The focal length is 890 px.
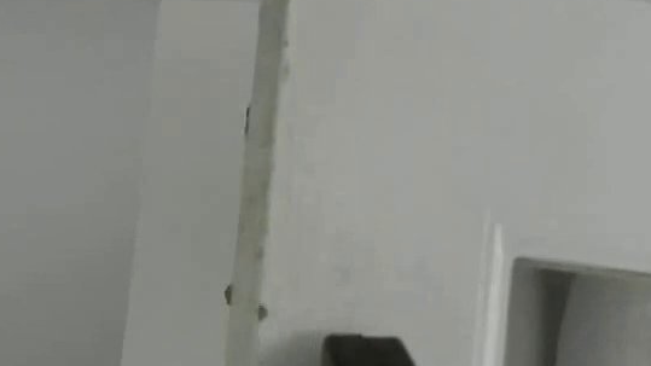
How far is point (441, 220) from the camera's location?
18.5 centimetres

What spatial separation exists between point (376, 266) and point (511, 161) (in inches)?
1.45

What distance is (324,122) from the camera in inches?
7.10

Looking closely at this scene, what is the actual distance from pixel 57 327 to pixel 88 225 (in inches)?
3.09

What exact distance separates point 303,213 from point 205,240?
0.14 m

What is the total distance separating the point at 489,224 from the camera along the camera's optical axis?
18.8 centimetres

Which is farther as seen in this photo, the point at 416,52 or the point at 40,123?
the point at 40,123

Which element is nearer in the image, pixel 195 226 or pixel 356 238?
pixel 356 238

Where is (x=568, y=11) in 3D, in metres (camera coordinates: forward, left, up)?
(0.199, -0.049, 0.035)

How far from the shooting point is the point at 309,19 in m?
0.18

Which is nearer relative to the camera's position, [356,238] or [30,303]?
[356,238]

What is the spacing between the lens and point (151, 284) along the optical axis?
1.032 feet

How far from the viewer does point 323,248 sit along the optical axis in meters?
0.18

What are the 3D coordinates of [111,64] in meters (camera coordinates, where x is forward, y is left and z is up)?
(0.644, 0.156, 0.086)

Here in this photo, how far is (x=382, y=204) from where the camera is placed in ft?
0.59

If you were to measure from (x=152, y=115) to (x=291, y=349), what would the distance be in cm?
16.9

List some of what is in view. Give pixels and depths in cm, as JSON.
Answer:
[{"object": "cabinet door", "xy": [430, 125], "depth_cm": 18.7}]

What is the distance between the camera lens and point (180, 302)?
31.3 centimetres
